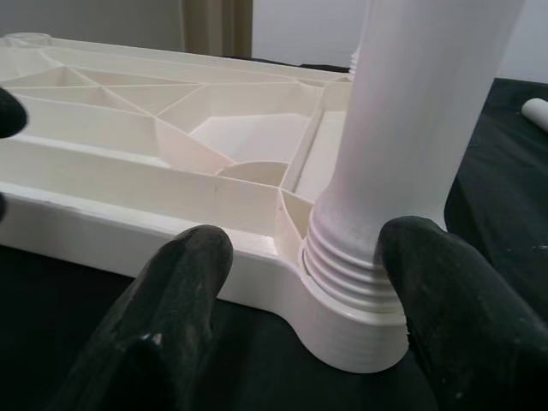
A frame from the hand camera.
Question: How far off is point (x=468, y=13) from whoever took this picture?
Answer: 0.072 meters

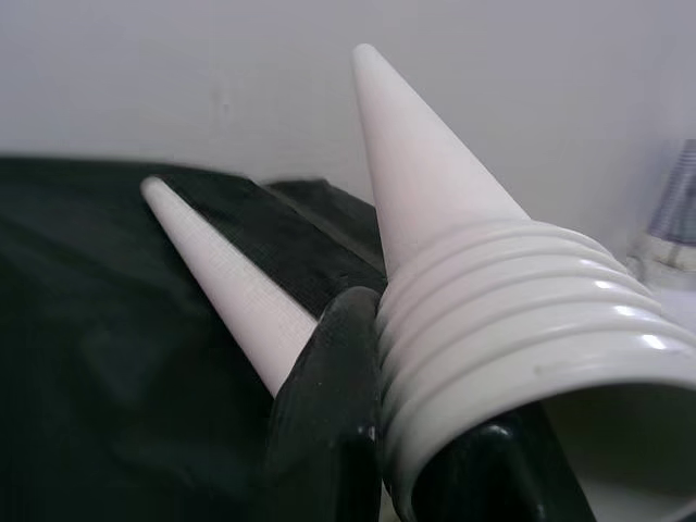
Question: How far off is point (x=344, y=23) from whoever took this picture?
Answer: 0.465 meters

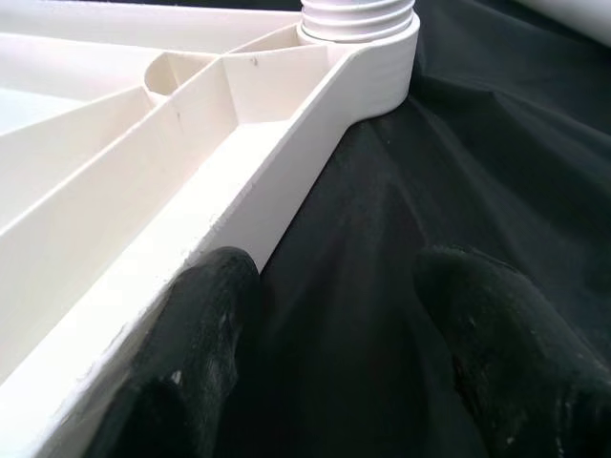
Question: How far off is point (x=571, y=295) from whoever took this picture?
Answer: 0.119 meters

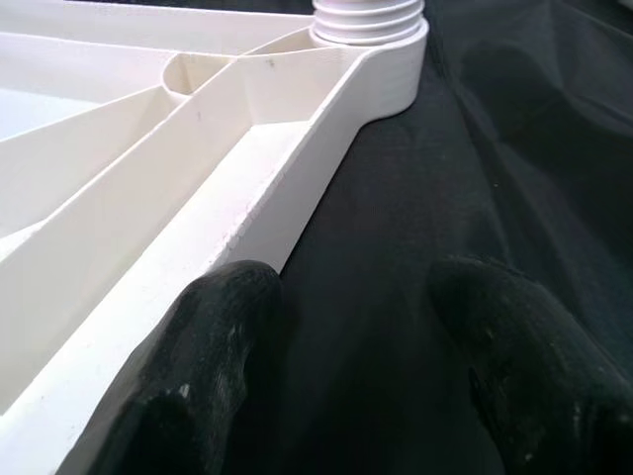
Question: How far off is point (x=351, y=315) from whoever took this picture?
Answer: 0.120 meters

